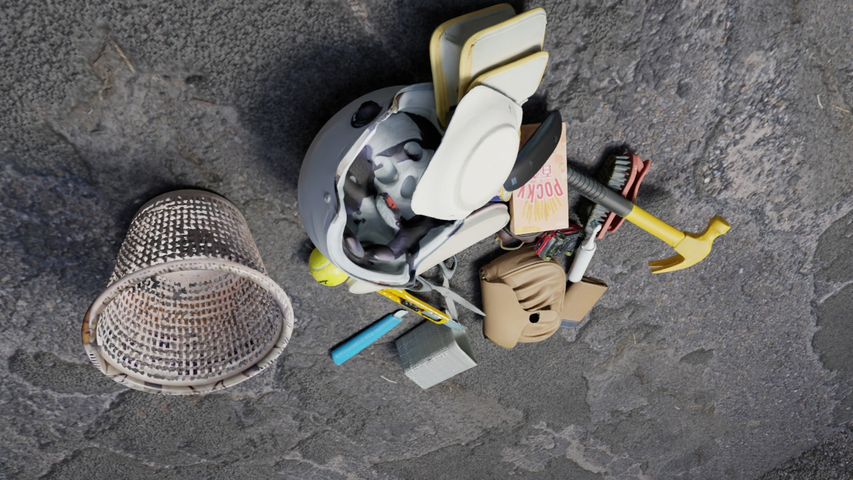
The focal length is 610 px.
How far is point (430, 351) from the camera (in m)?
1.06
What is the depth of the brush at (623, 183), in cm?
98.3
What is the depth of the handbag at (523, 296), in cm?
106.8
